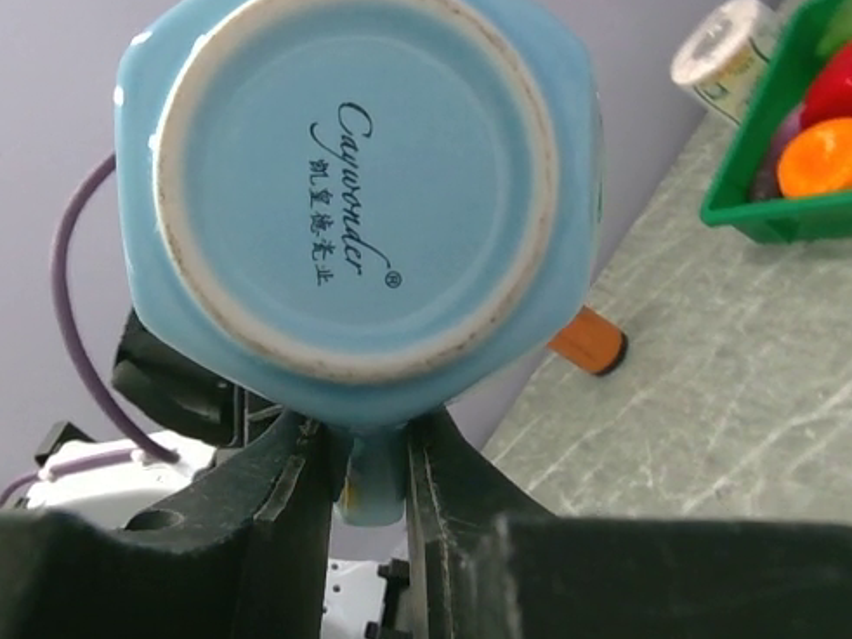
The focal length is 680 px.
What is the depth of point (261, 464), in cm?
9.5
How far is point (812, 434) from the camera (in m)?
0.467
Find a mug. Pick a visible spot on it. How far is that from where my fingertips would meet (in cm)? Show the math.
Where the fingertips would meet: pixel (370, 395), depth ≈ 14.9 cm
Mug: pixel (360, 124), depth ≈ 8.1 cm
Forward = object depth - fingertip depth = 8.1 - 14.9 = -6.8 cm
Right of the fingertips ≈ 0.1 cm
Down from the fingertips ≈ -4.0 cm
Total distance = √(forward² + right² + down²) = √((-6.8)² + 0.1² + (-4.0)²) = 7.9 cm
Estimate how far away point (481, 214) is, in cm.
8.3
